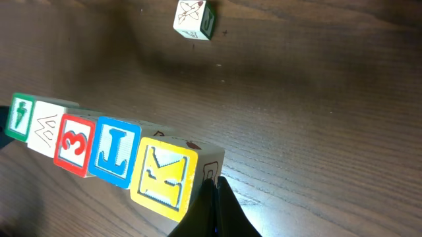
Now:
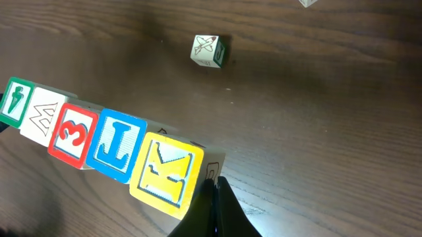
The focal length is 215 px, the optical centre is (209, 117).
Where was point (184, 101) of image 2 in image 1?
[169, 80]
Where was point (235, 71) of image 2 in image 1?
[226, 44]
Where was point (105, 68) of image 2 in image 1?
[79, 44]
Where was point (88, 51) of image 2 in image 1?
[58, 23]
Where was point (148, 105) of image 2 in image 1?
[129, 85]
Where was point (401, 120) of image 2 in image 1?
[420, 98]
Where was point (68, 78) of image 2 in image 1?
[38, 56]
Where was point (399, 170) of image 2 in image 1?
[414, 156]
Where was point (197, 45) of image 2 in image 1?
[181, 12]
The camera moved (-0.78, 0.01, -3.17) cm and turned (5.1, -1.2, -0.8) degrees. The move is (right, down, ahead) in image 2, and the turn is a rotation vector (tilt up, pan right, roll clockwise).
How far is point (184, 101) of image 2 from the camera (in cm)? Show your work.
Same point in image 1: (169, 80)
Lens distortion: small
With the camera's turn undone = (169, 80) rotated by (-5.1, 1.2, 0.8) degrees = (174, 99)
Parallax in x = 174 - 184 = -10 px
Pixels from centre = 174 - 209 = -35 px
Depth = (focal length * move right - pixels from centre * move ahead) / parallax = (215 * (-0.78) - (-35) * (-3.17)) / (-10) = (-167.7 - 110.95) / (-10) = -278.65 / (-10) = 27.9 cm
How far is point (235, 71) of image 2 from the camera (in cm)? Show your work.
Same point in image 1: (226, 44)
Lens distortion: small
With the camera's turn undone = (226, 44) rotated by (-5.1, 1.2, 0.8) degrees = (231, 65)
Parallax in y = 65 - 71 = -6 px, too small to triangulate
Estimated depth: about 26.0 cm
